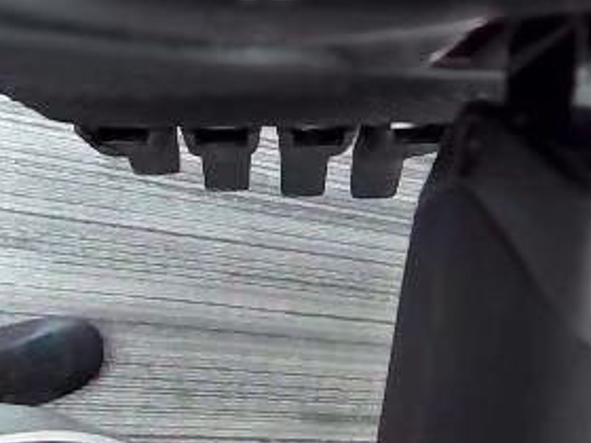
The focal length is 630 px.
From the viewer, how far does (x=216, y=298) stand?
588mm

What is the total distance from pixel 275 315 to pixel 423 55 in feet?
1.824

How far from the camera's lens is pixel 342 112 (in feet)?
0.275

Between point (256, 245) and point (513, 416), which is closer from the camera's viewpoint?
point (513, 416)

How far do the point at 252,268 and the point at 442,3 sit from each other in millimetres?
561

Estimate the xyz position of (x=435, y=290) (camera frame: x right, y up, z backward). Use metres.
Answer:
(0.014, -0.007, -0.063)

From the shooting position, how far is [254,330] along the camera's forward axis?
597mm

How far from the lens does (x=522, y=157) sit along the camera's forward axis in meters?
0.055

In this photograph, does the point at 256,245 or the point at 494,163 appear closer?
the point at 494,163

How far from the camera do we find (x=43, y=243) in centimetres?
53.8

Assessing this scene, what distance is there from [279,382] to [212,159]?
0.503 m

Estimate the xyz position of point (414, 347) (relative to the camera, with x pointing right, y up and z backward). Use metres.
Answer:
(0.012, -0.013, -0.064)

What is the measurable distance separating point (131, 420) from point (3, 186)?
22.9 cm

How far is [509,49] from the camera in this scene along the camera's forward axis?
6.2 cm

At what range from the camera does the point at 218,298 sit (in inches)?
23.19

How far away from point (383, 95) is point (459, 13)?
2.3 centimetres

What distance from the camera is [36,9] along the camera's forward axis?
55mm

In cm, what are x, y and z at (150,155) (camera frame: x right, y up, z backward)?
(-2.9, 1.3, -12.4)

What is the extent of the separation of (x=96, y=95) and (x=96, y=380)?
1.664 ft

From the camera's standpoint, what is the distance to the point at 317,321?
624 millimetres

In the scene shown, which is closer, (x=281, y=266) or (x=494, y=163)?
(x=494, y=163)
